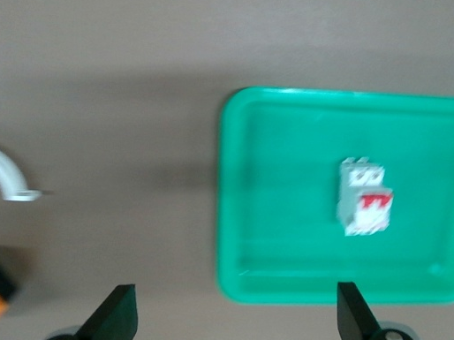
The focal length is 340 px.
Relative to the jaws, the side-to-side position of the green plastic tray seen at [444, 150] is 23.8 cm right.
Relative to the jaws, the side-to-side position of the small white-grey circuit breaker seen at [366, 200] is 12.2 cm right.
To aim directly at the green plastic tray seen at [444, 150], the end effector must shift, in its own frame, up.
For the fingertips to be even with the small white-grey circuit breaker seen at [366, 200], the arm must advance 18.6 cm.
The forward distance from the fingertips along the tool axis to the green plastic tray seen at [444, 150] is 25.2 cm.
